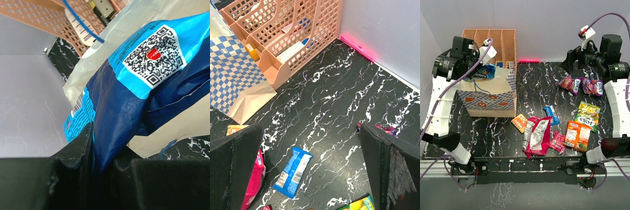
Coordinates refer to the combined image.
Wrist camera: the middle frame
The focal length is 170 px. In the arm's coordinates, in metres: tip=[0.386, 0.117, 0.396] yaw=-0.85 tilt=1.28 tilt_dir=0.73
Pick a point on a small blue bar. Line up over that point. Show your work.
Small blue bar: at (293, 171)
Spot straight below the gripper: (318, 163)
Gap right in the image ≈ -0.067 m
Gap up in the image ≈ -0.022 m
Image right, in the arm's axes = (cos(yaw), sin(yaw)) = (cos(-0.85), sin(-0.85)) = (0.660, -0.751)
Image up, in the arm's axes = (-sin(yaw), cos(yaw)) = (0.751, 0.660)
Move = gap right · image right + gap up · image up = -0.067 · (0.660, -0.751) + (-0.022) · (0.751, 0.660) = (-0.061, 0.036) m
New position = tip + move = (0.386, 0.117) + (-0.061, 0.036) = (0.325, 0.153) m
Length of the move = √((-0.061)² + 0.036²) = 0.071 m
Already lined up (within 0.02 m)? 0.071 ≥ 0.02, so no
